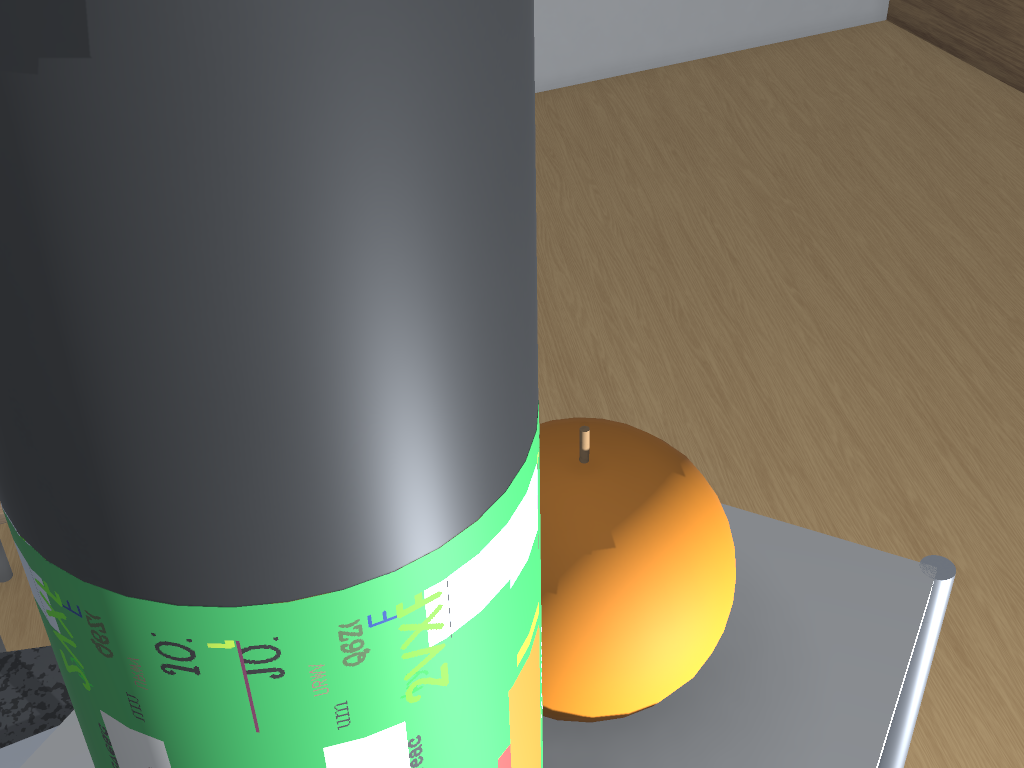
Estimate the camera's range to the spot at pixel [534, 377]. Along the camera's viewing axis, the spot at pixel [534, 377] is 7.7 inches out.
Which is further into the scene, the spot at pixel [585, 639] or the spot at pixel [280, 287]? Between the spot at pixel [585, 639] and the spot at pixel [280, 287], the more distant from the lens is the spot at pixel [585, 639].
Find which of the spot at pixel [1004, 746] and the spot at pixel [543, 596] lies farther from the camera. As for the spot at pixel [1004, 746] and the spot at pixel [543, 596], the farther away is the spot at pixel [1004, 746].
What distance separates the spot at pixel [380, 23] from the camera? The distance between the lens and the spot at pixel [380, 23] is 5.3 inches.
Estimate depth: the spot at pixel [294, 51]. Measured from the camera, the spot at pixel [294, 51] is 5.1 inches away.
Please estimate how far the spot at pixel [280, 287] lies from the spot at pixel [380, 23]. The segment joining the spot at pixel [280, 287] and the spot at pixel [380, 23] has a length of 1.3 inches.
